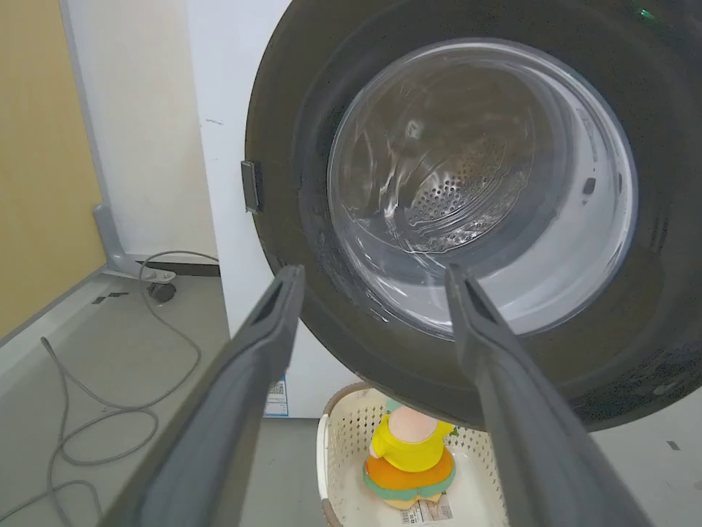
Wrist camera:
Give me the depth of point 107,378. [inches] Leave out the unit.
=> 31.1
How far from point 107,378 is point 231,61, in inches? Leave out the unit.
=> 28.4
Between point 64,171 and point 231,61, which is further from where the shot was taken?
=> point 64,171
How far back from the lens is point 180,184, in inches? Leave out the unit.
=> 39.4
